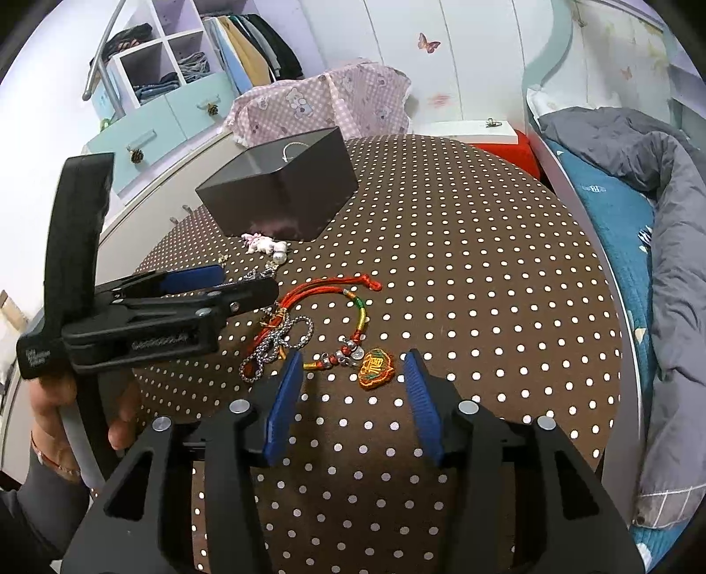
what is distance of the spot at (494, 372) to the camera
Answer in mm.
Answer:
Approximately 109 millimeters
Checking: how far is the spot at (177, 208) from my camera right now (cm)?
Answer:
Approximately 75.4 centimeters
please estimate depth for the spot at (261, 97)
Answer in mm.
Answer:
Approximately 836 millimeters
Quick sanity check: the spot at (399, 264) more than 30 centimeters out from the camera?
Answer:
No
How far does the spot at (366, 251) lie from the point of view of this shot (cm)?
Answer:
Approximately 18.9 centimeters
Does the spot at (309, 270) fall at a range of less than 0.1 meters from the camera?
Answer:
No
